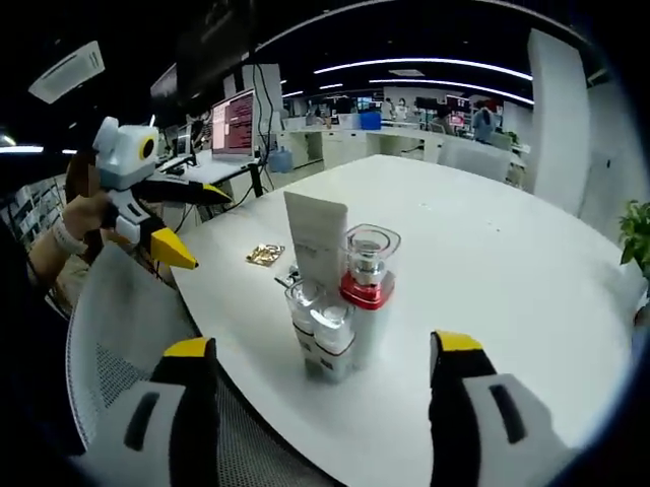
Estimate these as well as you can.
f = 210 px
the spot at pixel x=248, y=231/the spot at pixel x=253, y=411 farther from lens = spot at pixel x=248, y=231
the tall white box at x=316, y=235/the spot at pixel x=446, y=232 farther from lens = spot at pixel x=446, y=232
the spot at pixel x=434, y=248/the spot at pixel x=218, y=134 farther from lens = spot at pixel x=218, y=134
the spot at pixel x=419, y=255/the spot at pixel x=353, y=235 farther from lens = spot at pixel x=419, y=255
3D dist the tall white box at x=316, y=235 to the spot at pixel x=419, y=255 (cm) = 28.4
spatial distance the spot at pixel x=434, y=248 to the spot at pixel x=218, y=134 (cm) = 82.7
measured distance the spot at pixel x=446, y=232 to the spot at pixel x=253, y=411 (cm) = 48.9
